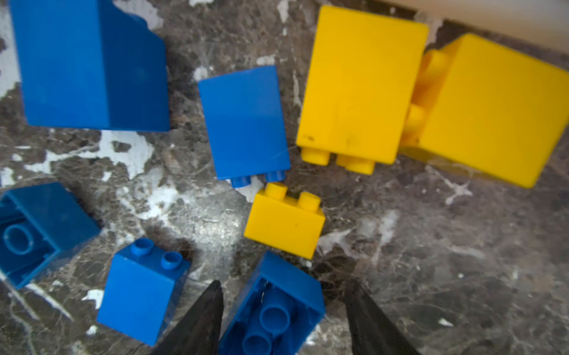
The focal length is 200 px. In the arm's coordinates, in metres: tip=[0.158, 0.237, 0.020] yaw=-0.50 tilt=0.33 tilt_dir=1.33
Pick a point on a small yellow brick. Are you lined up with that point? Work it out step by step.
Small yellow brick: at (284, 224)
Going straight down, the gripper lands at: (280, 291)
Gap right in the picture ≈ 0.002 m
Gap up in the picture ≈ 0.033 m
Picture right, in the arm's axes = (cos(yaw), sin(yaw)) = (cos(-0.50), sin(-0.50)) = (0.878, -0.479)
Picture up, in the arm's axes = (-sin(yaw), cos(yaw)) = (0.479, 0.878)
Move = gap right × picture right + gap up × picture up = 0.002 × (0.878, -0.479) + 0.033 × (0.479, 0.878) = (0.018, 0.028) m
New position = tip + move = (0.158, 0.237) + (0.018, 0.028) = (0.176, 0.265) m
Length of the move = √(0.018² + 0.028²) = 0.033 m
Lined up (within 0.02 m)? 0.033 ≥ 0.02, so no
